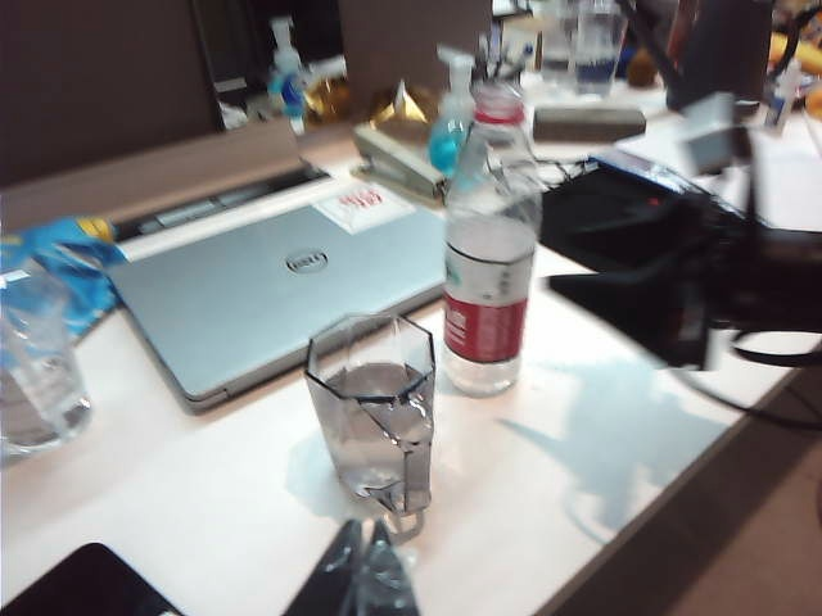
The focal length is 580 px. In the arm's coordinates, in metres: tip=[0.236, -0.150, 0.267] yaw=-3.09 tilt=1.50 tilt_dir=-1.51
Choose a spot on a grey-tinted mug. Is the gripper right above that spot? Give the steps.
Grey-tinted mug: pixel (375, 411)
Going straight down, the gripper lands: below the picture
Error right in the picture ~ -0.026 m
Error up in the picture ~ 0.177 m
Picture right, in the arm's axes = (cos(yaw), sin(yaw)) = (cos(-3.09), sin(-3.09)) = (-0.999, -0.052)
Picture up, in the arm's axes = (-sin(yaw), cos(yaw)) = (0.052, -0.999)
Move = error right * picture right + error up * picture up = -0.026 * (-0.999, -0.052) + 0.177 * (0.052, -0.999) = (0.035, -0.175) m
Target = tip + move = (0.236, -0.150) + (0.035, -0.175) = (0.271, -0.325) m
Length of the move = sqrt(0.035**2 + (-0.175)**2) = 0.178 m
Lined up (within 0.02 m)? 0.178 >= 0.02, so no
